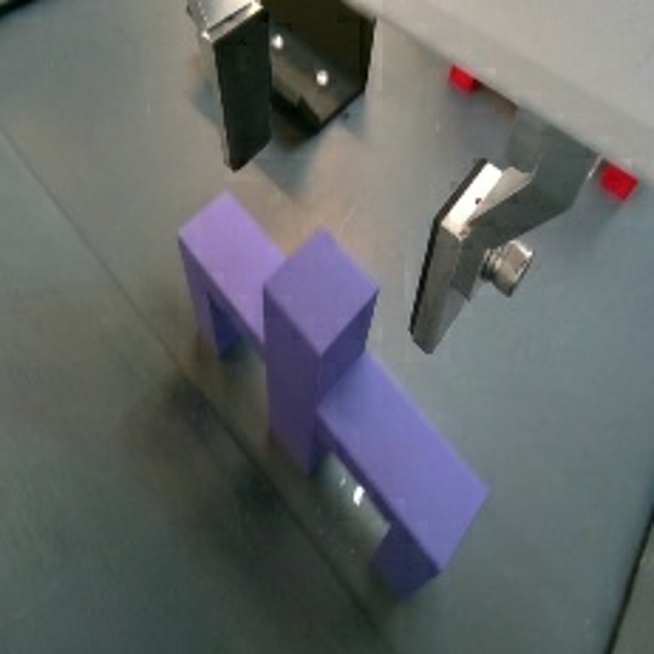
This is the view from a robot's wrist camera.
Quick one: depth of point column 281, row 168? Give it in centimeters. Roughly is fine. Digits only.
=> 32
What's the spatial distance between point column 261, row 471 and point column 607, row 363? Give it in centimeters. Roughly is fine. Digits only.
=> 22
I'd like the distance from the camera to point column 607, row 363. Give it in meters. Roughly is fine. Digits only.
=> 0.28
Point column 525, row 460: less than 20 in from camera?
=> yes
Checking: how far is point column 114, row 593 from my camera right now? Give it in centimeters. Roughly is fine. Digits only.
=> 19
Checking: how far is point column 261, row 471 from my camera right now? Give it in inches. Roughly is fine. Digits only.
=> 9
